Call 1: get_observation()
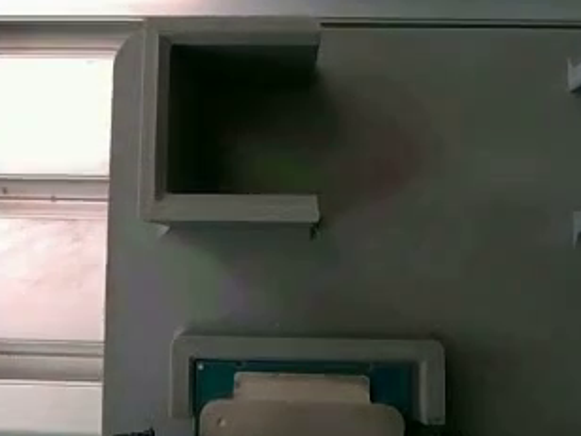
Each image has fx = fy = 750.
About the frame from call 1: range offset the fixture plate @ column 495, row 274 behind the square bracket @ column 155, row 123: 39 millimeters
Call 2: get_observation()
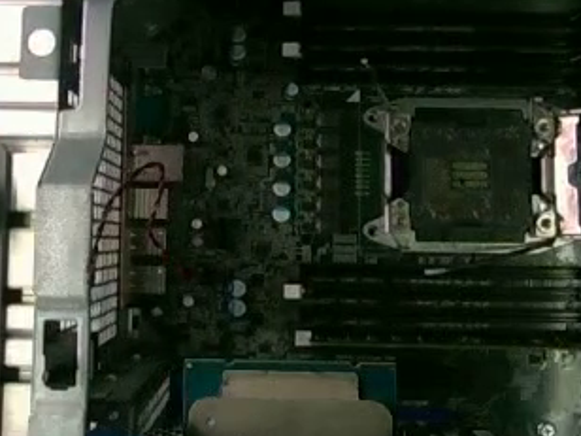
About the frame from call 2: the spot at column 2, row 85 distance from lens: 386 millimeters
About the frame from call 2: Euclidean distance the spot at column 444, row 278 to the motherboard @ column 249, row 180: 105 millimeters
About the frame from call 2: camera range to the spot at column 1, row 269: 379 millimeters
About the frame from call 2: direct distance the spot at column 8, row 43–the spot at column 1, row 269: 119 millimeters
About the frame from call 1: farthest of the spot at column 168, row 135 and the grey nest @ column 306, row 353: the grey nest @ column 306, row 353
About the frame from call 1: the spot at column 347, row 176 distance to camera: 176 millimeters
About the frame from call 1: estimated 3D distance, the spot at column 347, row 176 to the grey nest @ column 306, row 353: 42 millimeters
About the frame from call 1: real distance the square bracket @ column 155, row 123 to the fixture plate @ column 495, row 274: 87 millimeters
